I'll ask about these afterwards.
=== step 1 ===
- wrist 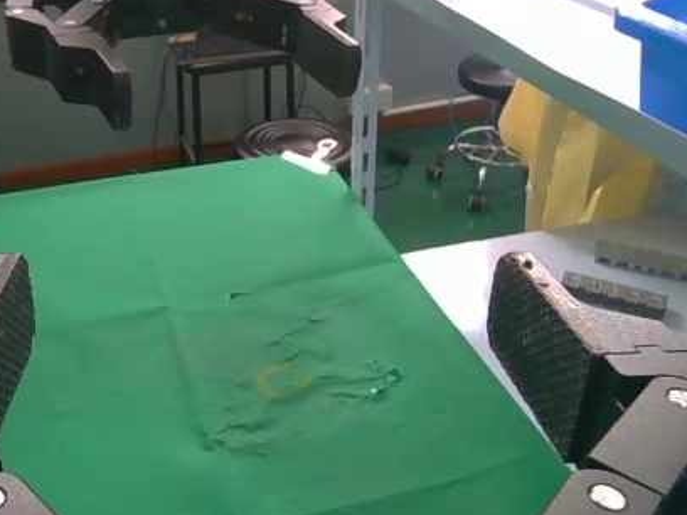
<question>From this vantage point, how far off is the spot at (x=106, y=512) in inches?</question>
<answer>21.0</answer>
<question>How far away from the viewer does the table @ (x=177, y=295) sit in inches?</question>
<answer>29.5</answer>
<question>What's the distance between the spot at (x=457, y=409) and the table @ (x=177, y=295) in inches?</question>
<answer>11.8</answer>
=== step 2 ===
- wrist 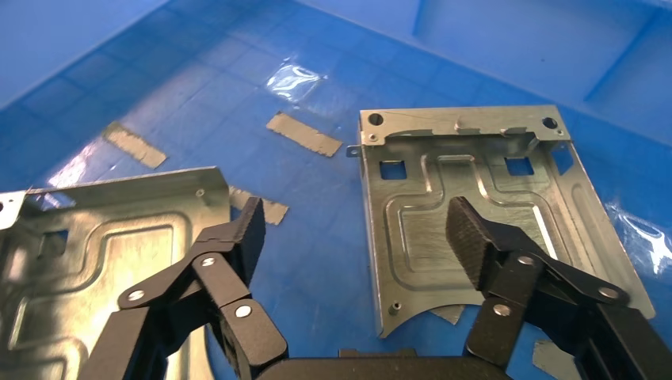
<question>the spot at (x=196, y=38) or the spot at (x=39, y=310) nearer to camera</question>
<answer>spot at (x=39, y=310)</answer>
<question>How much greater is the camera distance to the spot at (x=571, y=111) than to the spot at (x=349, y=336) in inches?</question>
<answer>4.2</answer>
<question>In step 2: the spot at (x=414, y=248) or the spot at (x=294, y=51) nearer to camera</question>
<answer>spot at (x=414, y=248)</answer>
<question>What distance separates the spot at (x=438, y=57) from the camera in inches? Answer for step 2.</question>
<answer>14.4</answer>
